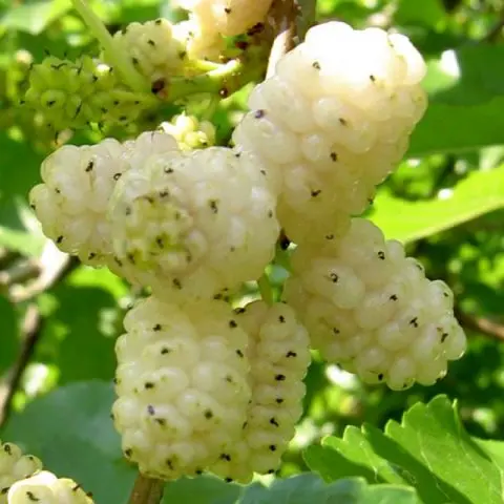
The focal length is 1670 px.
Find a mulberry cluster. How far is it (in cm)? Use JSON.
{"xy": [235, 235], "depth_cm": 16.9}
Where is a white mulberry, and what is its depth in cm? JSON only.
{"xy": [334, 121], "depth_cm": 17.4}
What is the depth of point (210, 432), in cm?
16.7
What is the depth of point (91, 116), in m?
0.195
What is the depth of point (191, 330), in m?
0.172
